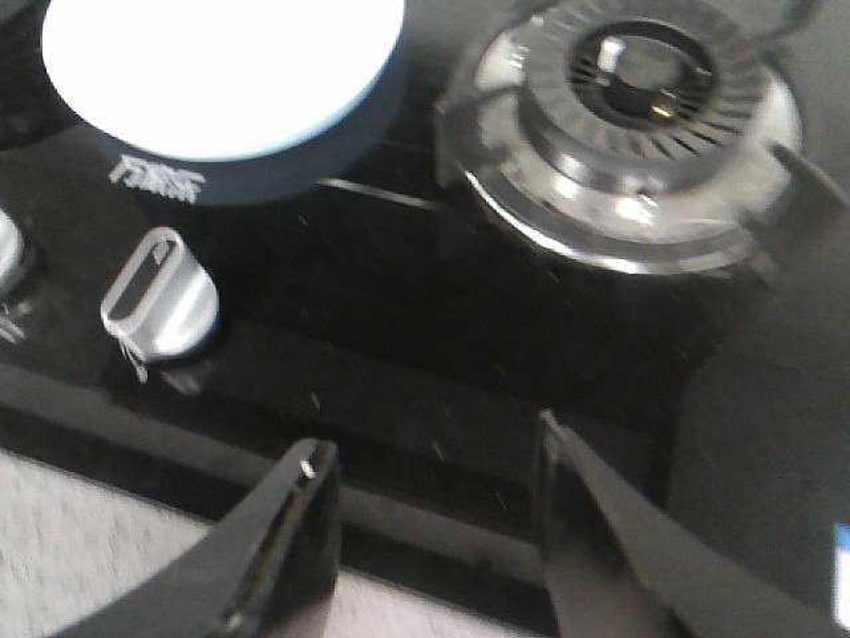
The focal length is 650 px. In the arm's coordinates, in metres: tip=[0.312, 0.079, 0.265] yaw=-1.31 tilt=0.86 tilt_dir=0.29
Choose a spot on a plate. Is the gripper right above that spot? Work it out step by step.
Plate: at (218, 73)
Where the gripper would land: (452, 577)
Gap right in the image ≈ -0.114 m
Gap up in the image ≈ 0.247 m
Image right, in the arm's axes = (cos(yaw), sin(yaw)) = (cos(-1.31), sin(-1.31)) = (0.258, -0.966)
Image up, in the arm's axes = (-sin(yaw), cos(yaw)) = (0.966, 0.258)
Move = gap right · image right + gap up · image up = -0.114 · (0.258, -0.966) + 0.247 · (0.966, 0.258) = (0.209, 0.174) m
Goal = tip + move = (0.312, 0.079) + (0.209, 0.174) = (0.521, 0.253) m
Distance to move = √(0.209² + 0.174²) = 0.272 m
Lined up (within 0.02 m)? 0.272 ≥ 0.02, so no
